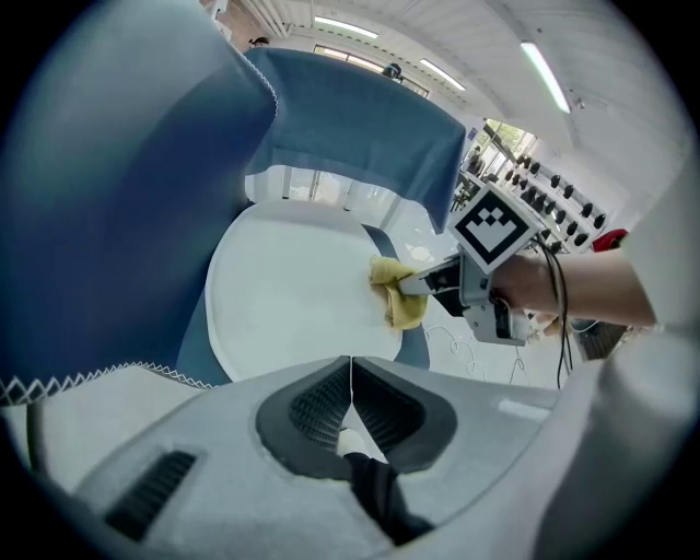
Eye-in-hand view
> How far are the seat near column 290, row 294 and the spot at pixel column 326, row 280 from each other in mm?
about 62 mm
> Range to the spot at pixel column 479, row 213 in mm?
about 125 mm
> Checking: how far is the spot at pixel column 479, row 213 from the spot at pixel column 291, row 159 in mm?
about 467 mm
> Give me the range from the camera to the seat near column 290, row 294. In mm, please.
about 225 mm
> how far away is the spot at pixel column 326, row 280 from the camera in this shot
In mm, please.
about 260 mm
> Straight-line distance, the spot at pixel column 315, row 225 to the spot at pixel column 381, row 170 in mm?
about 294 mm
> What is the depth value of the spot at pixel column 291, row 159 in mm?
about 382 mm
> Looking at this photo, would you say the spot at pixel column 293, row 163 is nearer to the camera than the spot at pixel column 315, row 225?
no
